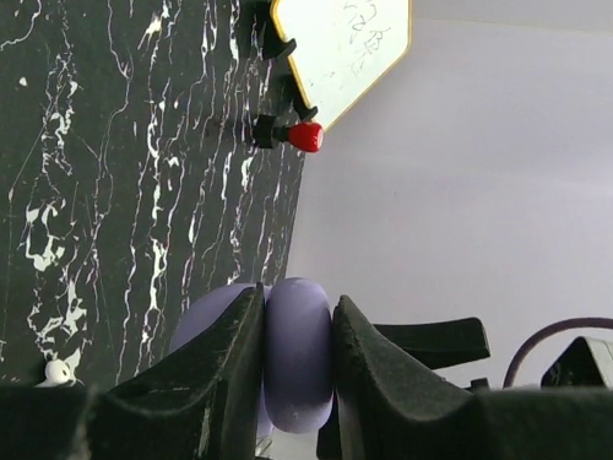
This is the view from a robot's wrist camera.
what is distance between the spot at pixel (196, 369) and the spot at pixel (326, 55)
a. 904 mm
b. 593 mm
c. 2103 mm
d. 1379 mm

b

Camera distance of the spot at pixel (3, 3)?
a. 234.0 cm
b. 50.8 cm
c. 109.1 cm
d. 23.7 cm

d

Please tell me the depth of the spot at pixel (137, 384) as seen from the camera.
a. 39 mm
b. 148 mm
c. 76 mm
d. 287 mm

c

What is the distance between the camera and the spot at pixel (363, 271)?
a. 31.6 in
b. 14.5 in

a

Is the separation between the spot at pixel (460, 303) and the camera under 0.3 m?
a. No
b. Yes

a

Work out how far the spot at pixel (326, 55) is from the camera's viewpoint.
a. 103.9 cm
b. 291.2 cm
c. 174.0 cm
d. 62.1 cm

d

